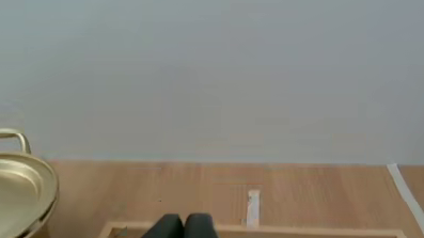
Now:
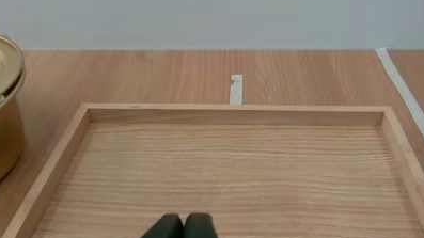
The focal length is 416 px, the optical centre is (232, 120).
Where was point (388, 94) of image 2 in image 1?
[401, 215]
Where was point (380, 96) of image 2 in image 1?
[393, 218]
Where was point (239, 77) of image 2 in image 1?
[256, 193]
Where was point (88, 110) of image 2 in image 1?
[112, 229]
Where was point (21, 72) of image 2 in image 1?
[56, 196]
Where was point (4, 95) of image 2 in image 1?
[40, 220]
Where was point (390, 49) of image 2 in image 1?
[400, 165]
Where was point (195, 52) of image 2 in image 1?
[214, 167]
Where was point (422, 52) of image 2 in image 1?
out of view
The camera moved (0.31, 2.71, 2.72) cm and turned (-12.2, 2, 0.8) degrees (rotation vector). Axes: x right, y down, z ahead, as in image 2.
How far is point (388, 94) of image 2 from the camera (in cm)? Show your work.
Match in image 1: (401, 215)
Lens distortion: small
Without the rotation = (401, 215) rotated by (12.2, -2, -0.8) degrees = (381, 122)
Parallax in y = 122 − 94 = 28 px
Pixels from centre = 122 − 120 = 2 px
Depth = (focal length × move down − pixels from centre × move ahead) / parallax = (416 × 2.71 − 2 × 2.72) / 28 = (1127.36 − 5.44) / 28 = 1121.92 / 28 = 40.1 cm
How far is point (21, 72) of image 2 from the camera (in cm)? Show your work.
Match in image 1: (56, 196)
Lens distortion: small
Without the rotation = (56, 196) rotated by (12.2, -2, -0.8) degrees = (42, 110)
Parallax in y = 110 − 72 = 38 px
Pixels from centre = 110 − 120 = -10 px
Depth = (focal length × move down − pixels from centre × move ahead) / parallax = (416 × 2.71 − (-10) × 2.72) / 38 = (1127.36 − (-27.2)) / 38 = 1154.56 / 38 = 30.4 cm
